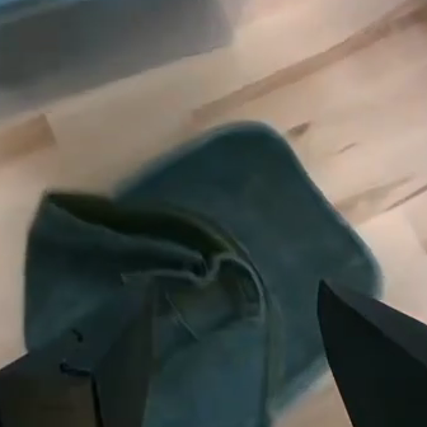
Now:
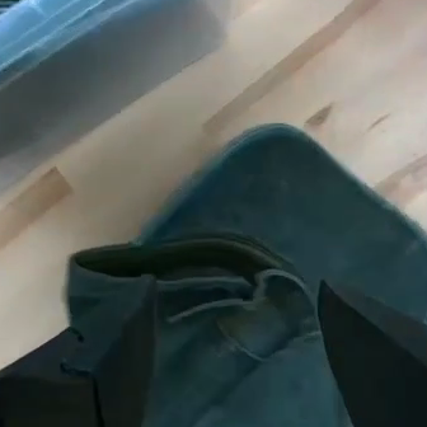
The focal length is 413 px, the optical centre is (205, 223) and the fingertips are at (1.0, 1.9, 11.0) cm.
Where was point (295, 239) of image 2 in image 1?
[254, 231]
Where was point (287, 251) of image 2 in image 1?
[244, 240]
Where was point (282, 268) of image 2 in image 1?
[238, 255]
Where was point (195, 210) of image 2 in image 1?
[169, 181]
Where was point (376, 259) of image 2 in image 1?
[322, 266]
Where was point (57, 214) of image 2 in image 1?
[35, 160]
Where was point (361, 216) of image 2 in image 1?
[316, 225]
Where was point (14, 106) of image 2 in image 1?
[26, 40]
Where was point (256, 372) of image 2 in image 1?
[190, 348]
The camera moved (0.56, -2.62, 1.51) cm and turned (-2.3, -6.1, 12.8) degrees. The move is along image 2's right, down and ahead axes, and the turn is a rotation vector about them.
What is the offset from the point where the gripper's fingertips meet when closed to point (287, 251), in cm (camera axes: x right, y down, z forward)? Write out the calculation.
Same point in image 1: (244, 240)
Lens distortion: small
With the camera's turn undone = (244, 240) rotated by (2.3, 6.1, -12.8) degrees = (290, 210)
Parallax in y = 210 − 251 = -41 px
Pixels from centre = 210 − 223 = -13 px
Depth = (focal length × move down − pixels from centre × move ahead) ÷ parallax = (413 × (-2.62) − (-13) × 1.51) ÷ (-41) = (-1082.06 − (-19.63)) ÷ (-41) = -1062.43 ÷ (-41) = 25.9 cm
Right of the camera = (x − centre x) × depth ÷ focal length = (287 − 205) × 25.9 ÷ 413 = 5.1 cm
Down from the camera = (y − centre y) × depth ÷ focal length = (251 − 223) × 25.9 ÷ 413 = 1.8 cm
Offset = (right, down, depth) − fingertips = (5.1, 1.8, 25.9) − (1.0, 1.9, 11.0) = (4.1, -0.1, 14.9) cm
If I closed now, would that point be between the fingertips? no
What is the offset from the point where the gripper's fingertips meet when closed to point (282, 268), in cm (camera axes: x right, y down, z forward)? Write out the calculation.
Same point in image 1: (238, 255)
Lens distortion: small
With the camera's turn undone = (238, 255) rotated by (2.3, 6.1, -12.8) degrees = (287, 226)
Parallax in y = 226 − 268 = -42 px
Pixels from centre = 226 − 223 = 3 px
Depth = (focal length × move down − pixels from centre × move ahead) ÷ parallax = (413 × (-2.62) − 3 × 1.51) ÷ (-42) = (-1082.06 − 4.53) ÷ (-42) = -1086.59 ÷ (-42) = 25.9 cm
Right of the camera = (x − centre x) × depth ÷ focal length = (282 − 205) × 25.9 ÷ 413 = 4.8 cm
Down from the camera = (y − centre y) × depth ÷ focal length = (268 − 223) × 25.9 ÷ 413 = 2.8 cm
Offset = (right, down, depth) − fingertips = (4.8, 2.8, 25.9) − (1.0, 1.9, 11.0) = (3.8, 0.9, 14.9) cm
If I closed now, would that point be between the fingertips? no
